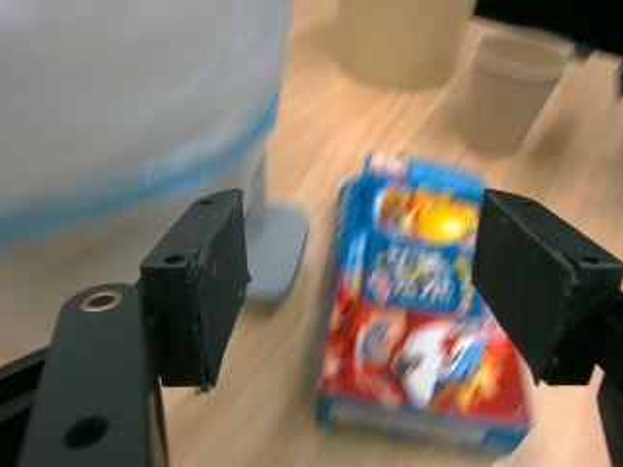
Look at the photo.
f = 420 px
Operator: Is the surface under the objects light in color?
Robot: Yes, the surface is a light wood color.
Operator: Is it the case that the spot at pixel x=217, y=201 is closer to the camera than the spot at pixel x=296, y=341? (yes/no)
Robot: Yes
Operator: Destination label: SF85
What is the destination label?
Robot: It is SF85.
Operator: Kindly provide the distance between the spot at pixel x=279, y=390 and the point at x=427, y=312. Answer in m. Just the number.
Robot: 0.087
Operator: From this vantage point, how far off is the point at x=427, y=312, in m? Just the number.
Robot: 0.210
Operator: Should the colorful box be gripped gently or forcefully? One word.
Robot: Gently
Operator: If you measured straight from the spot at pixel x=217, y=201 to the spot at pixel x=285, y=277 with a ruler, what would you get, in m? Just the number.
Robot: 0.137
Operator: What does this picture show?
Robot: A dark gripper's jaws are open around a colorful box on a light wooden surface, with a large pale object with a blue stripe on the left and blurry tan containers behind.
